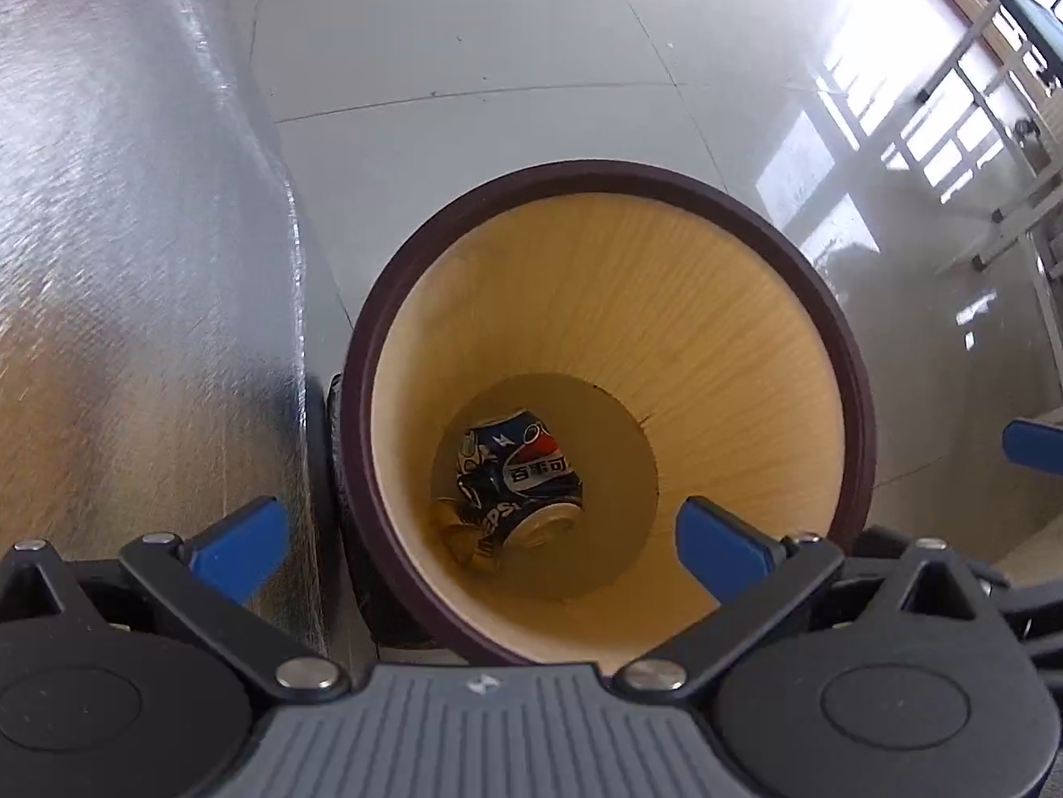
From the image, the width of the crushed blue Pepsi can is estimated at 4.3 in.
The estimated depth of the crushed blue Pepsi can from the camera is 17.6 in.
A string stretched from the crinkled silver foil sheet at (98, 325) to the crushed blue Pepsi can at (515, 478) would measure 13.2 in.
